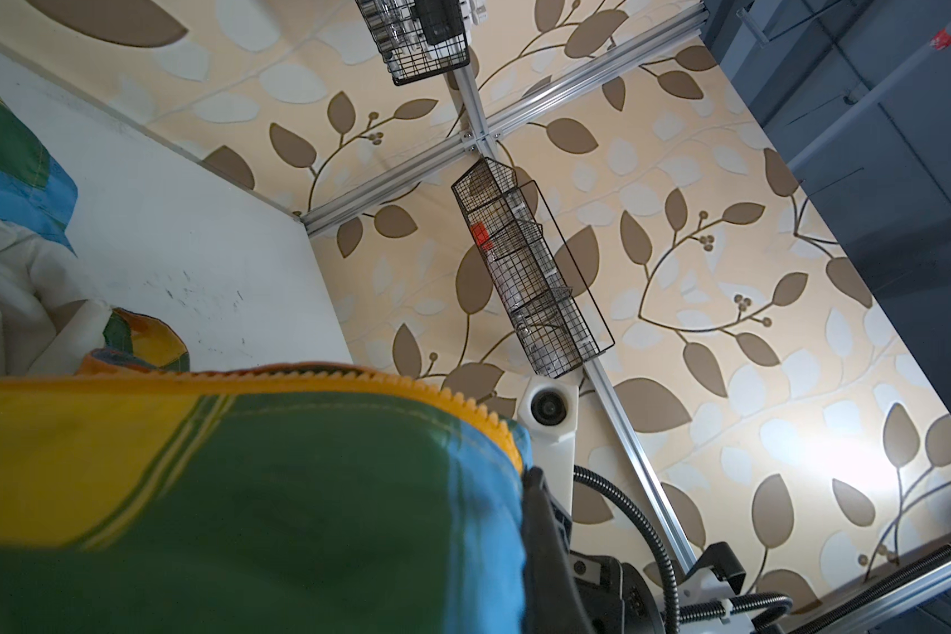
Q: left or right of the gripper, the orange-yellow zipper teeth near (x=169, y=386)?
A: left
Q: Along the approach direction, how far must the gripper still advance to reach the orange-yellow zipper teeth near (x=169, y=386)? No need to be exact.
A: 0.01 m
